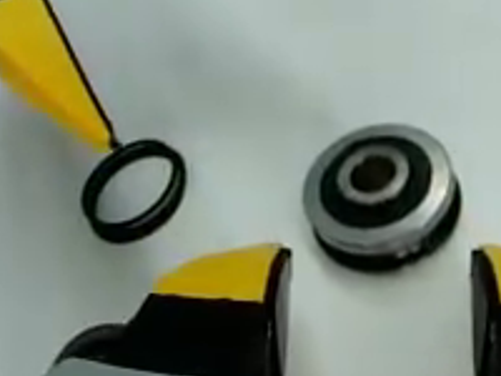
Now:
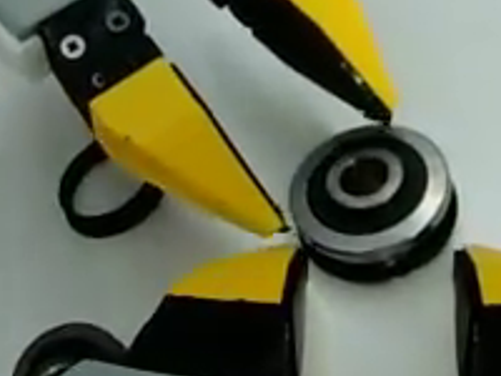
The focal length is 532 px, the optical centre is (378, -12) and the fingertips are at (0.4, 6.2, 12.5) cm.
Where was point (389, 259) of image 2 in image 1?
[397, 251]
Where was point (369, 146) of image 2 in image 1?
[377, 144]
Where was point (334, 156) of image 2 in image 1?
[344, 155]
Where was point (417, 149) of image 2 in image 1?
[421, 146]
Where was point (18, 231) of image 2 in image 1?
[41, 240]
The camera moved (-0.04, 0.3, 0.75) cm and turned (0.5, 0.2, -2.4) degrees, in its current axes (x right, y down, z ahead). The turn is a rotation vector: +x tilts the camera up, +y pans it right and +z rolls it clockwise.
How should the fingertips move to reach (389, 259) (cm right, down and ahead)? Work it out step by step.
In image 1: (397, 251)
Lens distortion: too large to triangulate
Estimated depth ≈ 11.7 cm
Right of the camera ≈ 0.3 cm
Down from the camera ≈ 6.6 cm
Offset = (right, down, depth) - fingertips = (0.3, 6.6, 11.7) - (0.4, 6.2, 12.5) = (-0.1, 0.4, -0.8) cm
Is that point where the fingertips would close? yes
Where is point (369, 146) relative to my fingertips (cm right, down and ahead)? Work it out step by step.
In image 1: (377, 144)
Lens distortion: small
With the camera's turn undone = (377, 144) rotated by (-0.5, -0.2, 2.4) degrees = (368, 149)
Shift in y = 149 - 146 = 3 px, too small to triangulate
Estimated depth ≈ 13.7 cm
Right of the camera = (x - centre x) · depth / focal length = (369 - 378) · 13.7 / 532 = -0.2 cm
Down from the camera = (y - centre y) · depth / focal length = (146 - (-12)) · 13.7 / 532 = 4.1 cm
Offset = (right, down, depth) - fingertips = (-0.2, 4.1, 13.7) - (0.4, 6.2, 12.5) = (-0.6, -2.1, 1.2) cm
Is that point where the fingertips would close? no
